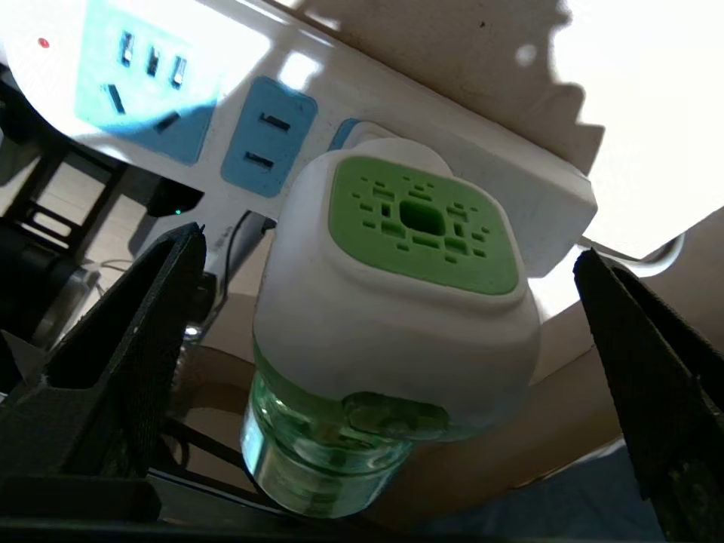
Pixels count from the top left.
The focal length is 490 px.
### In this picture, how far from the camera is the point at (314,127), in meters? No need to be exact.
Roughly 0.13 meters.

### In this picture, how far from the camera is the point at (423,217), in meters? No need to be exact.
Roughly 0.09 meters.

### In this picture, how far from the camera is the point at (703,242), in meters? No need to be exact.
Roughly 1.13 meters.

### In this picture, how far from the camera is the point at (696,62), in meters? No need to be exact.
Roughly 0.15 meters.

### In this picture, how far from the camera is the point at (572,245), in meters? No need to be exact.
Roughly 0.16 meters.

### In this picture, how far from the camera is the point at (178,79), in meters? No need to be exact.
Roughly 0.12 meters.

